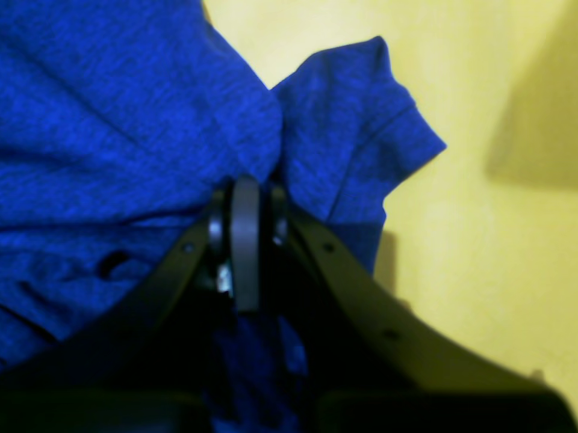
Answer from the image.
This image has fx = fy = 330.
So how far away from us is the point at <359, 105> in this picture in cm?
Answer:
Roughly 11.3 centimetres.
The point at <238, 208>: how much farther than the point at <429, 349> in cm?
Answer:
The point at <238, 208> sits 4.2 centimetres further back.
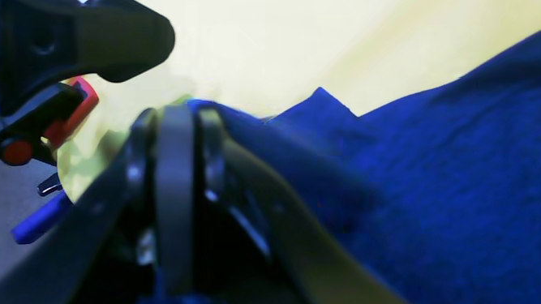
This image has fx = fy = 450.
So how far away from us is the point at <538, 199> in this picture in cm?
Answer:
Roughly 16.5 centimetres.
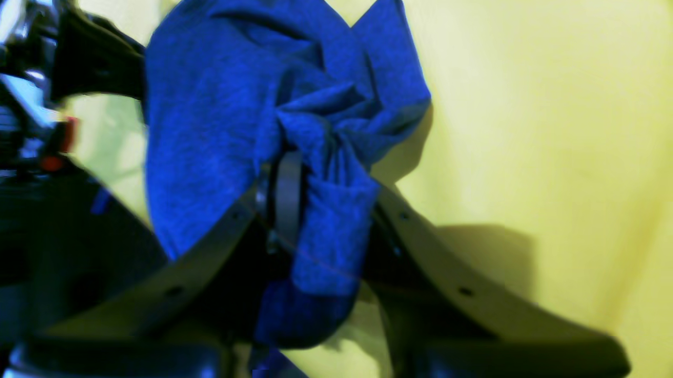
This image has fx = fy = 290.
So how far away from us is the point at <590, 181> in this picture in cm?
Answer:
Roughly 11.1 centimetres.
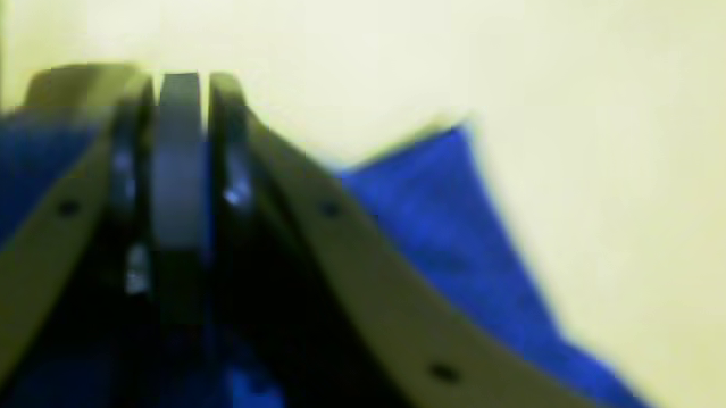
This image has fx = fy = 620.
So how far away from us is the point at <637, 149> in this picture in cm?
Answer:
Roughly 15.9 centimetres.
